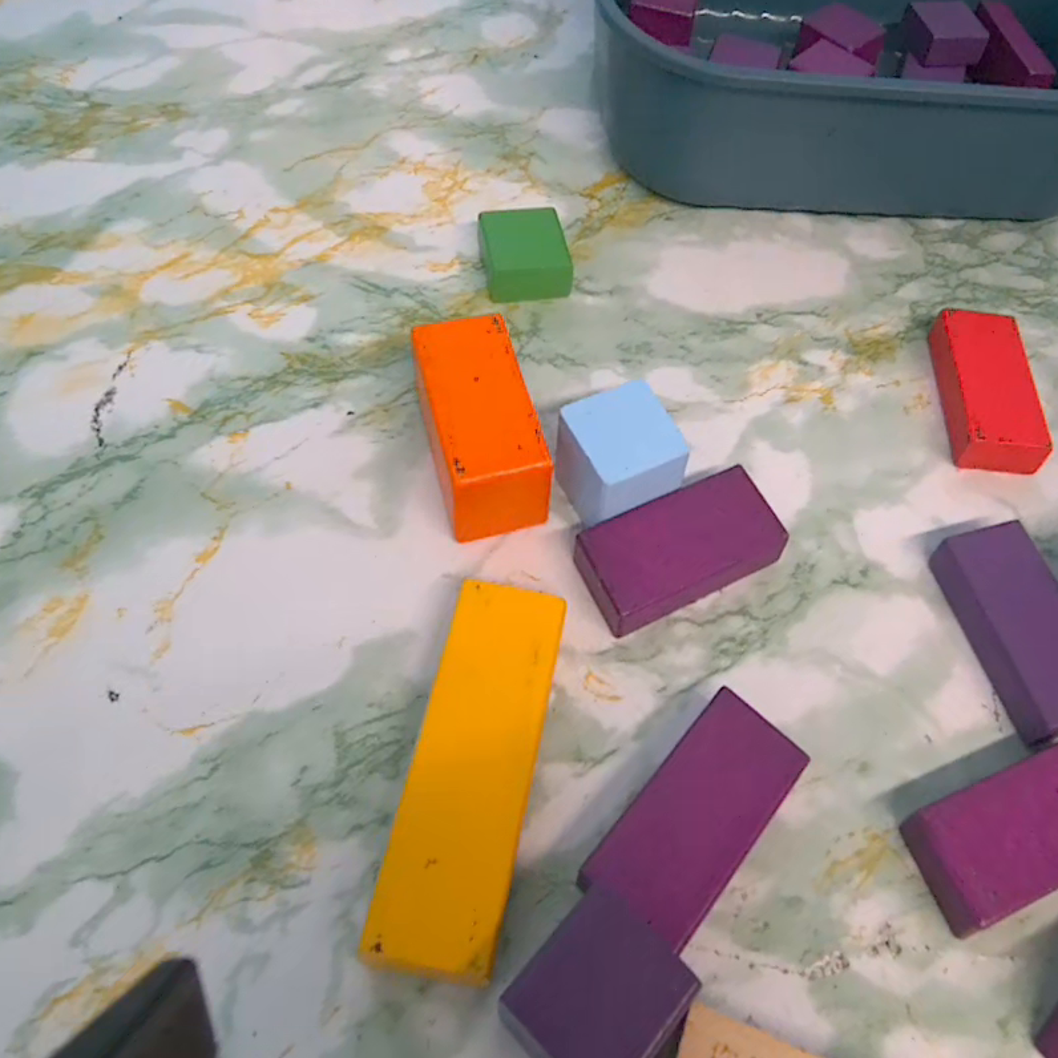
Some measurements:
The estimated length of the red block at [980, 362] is 6.3 cm.
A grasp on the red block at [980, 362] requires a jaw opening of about 3.5 cm.
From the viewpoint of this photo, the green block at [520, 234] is 32.9 cm away.
